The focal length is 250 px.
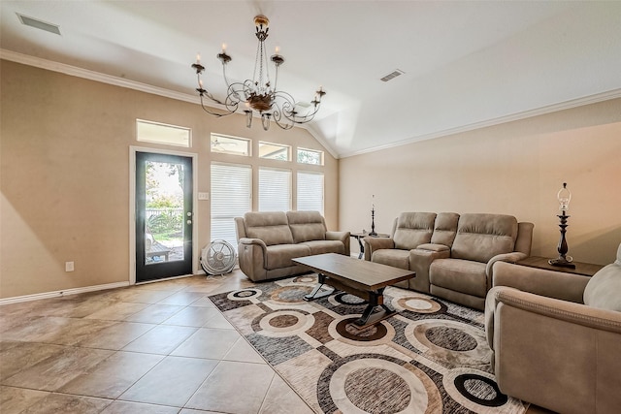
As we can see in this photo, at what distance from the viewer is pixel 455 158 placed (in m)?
4.27

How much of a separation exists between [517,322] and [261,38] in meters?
3.12

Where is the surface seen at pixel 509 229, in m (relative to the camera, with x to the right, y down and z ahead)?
(2.58, 0.29, 3.26)

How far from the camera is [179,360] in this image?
6.44 feet

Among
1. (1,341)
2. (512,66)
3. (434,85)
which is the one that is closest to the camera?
(1,341)

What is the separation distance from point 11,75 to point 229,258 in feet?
11.9

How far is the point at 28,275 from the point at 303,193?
445 centimetres

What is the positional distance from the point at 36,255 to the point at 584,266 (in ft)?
20.3

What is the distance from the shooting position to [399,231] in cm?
440

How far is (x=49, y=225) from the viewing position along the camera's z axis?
3.27 meters

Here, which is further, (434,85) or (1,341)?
(434,85)

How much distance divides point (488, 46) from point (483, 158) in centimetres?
169

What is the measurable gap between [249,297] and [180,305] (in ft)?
2.65

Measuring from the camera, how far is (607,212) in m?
2.90

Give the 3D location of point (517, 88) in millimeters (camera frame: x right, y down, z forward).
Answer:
(2638, -1508, 3205)

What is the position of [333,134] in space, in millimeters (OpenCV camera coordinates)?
(517, -1649, 5703)

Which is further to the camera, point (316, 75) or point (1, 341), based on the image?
point (316, 75)

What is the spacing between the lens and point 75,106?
3424 mm

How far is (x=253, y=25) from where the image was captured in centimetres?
260

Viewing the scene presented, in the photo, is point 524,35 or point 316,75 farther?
point 316,75

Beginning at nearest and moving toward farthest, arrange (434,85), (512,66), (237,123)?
(512,66)
(434,85)
(237,123)

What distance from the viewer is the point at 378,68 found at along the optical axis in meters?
3.33

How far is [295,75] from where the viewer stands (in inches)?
139
